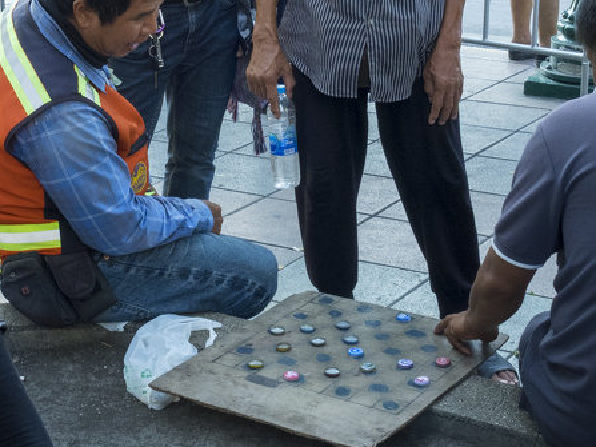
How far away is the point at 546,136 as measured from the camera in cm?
281

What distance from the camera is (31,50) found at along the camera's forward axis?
3.29 m

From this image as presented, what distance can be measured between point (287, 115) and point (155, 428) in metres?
2.21

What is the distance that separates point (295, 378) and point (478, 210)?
2.18 m

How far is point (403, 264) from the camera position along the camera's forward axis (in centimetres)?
489

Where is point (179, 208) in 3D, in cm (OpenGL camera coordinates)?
(-33, 4, -360)

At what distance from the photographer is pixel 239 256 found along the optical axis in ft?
12.2

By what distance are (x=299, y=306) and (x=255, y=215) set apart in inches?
64.9

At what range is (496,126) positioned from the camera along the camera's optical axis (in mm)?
6448

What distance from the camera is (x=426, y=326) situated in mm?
3612

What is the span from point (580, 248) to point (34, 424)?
4.38 ft

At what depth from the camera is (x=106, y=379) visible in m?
3.59

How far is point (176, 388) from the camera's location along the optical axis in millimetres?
3297

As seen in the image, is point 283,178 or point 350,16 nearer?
point 350,16

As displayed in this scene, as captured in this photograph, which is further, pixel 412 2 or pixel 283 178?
pixel 283 178

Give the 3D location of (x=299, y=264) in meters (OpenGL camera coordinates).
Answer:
(0.00, -0.16, -4.88)

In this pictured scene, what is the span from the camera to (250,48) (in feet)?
14.0

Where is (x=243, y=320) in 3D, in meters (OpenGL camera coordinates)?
(-0.16, -0.28, -3.73)

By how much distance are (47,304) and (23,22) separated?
2.54 ft

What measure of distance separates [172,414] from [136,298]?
0.39 meters
